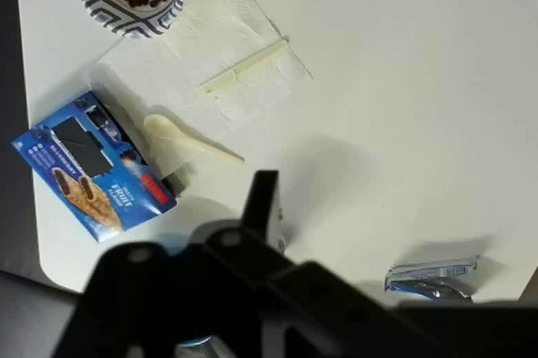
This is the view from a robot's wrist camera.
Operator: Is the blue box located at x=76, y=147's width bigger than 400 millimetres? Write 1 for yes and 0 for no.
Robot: 0
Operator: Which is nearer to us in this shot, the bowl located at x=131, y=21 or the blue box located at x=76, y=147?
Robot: bowl
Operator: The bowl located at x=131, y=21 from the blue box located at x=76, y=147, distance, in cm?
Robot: 22
